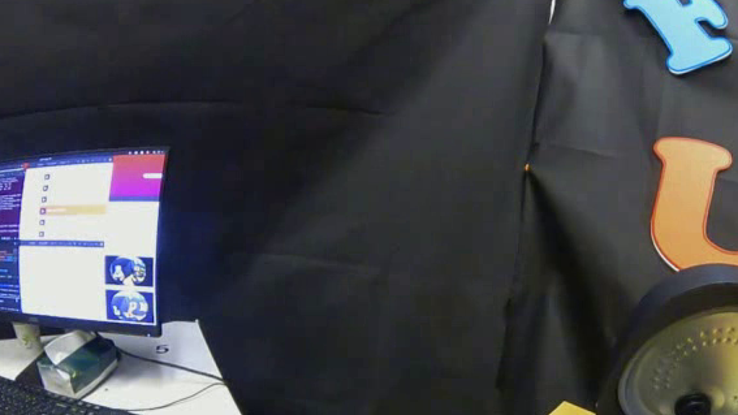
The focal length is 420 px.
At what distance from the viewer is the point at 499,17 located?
0.872 meters

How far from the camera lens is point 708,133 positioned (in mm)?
584

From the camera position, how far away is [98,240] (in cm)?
46.7

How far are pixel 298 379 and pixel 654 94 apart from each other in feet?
3.421

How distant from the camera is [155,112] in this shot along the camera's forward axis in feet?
2.115

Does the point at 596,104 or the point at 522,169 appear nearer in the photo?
the point at 596,104

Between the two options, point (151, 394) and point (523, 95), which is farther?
point (523, 95)

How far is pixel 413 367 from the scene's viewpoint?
2.783 feet

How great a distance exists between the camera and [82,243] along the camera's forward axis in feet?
1.516

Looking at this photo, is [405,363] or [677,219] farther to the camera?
[405,363]

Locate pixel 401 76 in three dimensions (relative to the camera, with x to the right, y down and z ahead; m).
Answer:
(0.057, -0.314, 0.821)

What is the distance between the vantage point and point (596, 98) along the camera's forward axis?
0.796 meters

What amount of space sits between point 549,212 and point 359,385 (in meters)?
0.606

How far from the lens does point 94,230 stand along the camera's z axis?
0.466m

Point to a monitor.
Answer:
(60, 238)

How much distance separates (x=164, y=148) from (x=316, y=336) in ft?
1.780

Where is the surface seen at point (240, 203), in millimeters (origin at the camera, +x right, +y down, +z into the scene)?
(-248, -18, 776)

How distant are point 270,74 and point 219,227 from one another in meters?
0.339
